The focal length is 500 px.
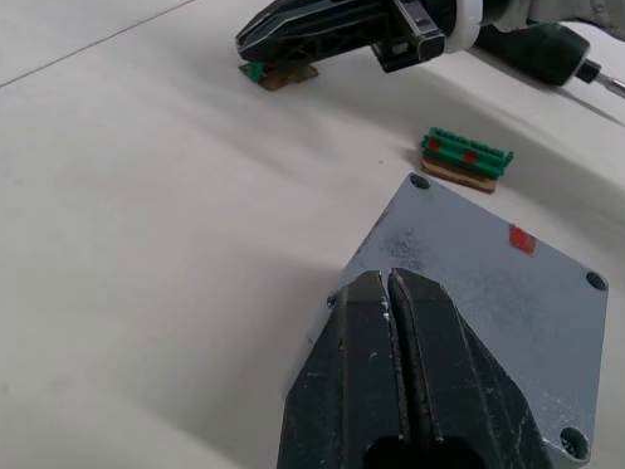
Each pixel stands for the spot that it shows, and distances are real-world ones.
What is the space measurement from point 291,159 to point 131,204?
0.077 meters

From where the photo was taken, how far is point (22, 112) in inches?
8.67

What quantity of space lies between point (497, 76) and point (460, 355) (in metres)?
0.343

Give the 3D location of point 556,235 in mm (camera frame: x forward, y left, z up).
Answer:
(255, -130, -1)

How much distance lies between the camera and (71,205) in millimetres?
193

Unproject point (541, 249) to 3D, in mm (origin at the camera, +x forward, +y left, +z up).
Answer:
(160, -76, -5)

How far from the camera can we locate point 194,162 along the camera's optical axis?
0.223 metres

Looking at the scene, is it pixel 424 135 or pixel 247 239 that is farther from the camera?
pixel 424 135

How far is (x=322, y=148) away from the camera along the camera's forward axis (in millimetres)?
250

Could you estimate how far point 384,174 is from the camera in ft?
0.821

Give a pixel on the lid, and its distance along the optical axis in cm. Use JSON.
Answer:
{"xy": [489, 286], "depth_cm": 14.4}

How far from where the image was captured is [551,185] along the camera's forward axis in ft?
0.933

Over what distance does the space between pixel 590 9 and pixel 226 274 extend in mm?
231

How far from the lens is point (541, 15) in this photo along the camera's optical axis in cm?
26.5

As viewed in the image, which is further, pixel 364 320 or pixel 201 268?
pixel 201 268

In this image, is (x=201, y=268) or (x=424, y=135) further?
(x=424, y=135)

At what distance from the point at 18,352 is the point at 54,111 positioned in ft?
0.393

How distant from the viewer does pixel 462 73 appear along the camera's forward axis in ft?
1.138

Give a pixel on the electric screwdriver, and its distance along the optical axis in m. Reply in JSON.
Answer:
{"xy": [558, 57], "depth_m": 0.348}
